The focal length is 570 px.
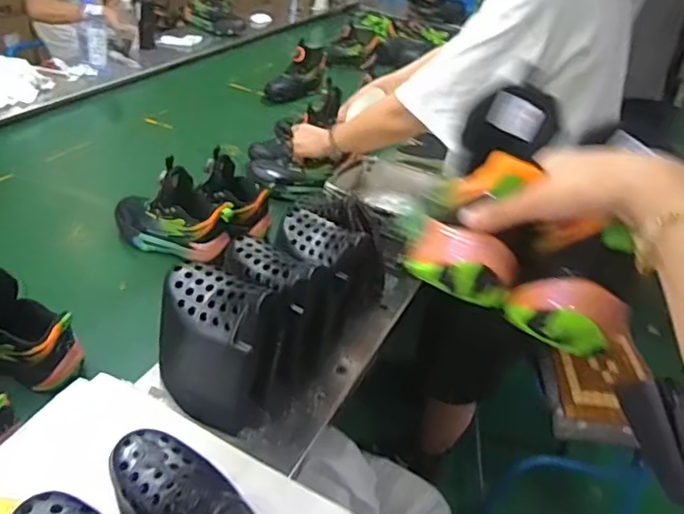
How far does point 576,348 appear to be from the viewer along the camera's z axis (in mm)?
426

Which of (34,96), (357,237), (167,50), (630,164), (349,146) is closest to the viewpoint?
(630,164)

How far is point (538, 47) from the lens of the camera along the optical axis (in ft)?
2.57

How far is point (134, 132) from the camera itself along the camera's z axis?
1353 mm

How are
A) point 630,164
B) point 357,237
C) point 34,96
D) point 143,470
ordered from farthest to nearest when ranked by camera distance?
1. point 34,96
2. point 357,237
3. point 143,470
4. point 630,164

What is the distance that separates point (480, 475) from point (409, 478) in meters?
0.38

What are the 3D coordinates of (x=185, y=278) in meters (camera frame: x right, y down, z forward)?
(-0.181, 0.025, 0.644)

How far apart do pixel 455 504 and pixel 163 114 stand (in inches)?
47.03

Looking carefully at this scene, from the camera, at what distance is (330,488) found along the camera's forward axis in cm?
79.1

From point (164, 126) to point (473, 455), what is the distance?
1097mm

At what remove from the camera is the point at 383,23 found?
218.0 cm

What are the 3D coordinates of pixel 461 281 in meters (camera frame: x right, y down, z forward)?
(0.089, 0.019, 0.440)

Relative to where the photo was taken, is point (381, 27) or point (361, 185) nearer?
point (361, 185)

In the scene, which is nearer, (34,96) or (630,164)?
(630,164)

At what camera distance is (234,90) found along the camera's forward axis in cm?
156.9

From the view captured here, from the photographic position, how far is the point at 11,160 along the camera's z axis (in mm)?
1165

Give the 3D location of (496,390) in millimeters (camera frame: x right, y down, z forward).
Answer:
(328, 285, 1264)

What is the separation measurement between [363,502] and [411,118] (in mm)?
573

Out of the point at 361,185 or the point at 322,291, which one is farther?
the point at 361,185

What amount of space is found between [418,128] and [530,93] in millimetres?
430

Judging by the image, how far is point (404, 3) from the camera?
8.059 ft

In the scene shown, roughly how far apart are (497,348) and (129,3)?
140.4 centimetres

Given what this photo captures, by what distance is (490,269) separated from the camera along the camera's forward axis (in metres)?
0.44
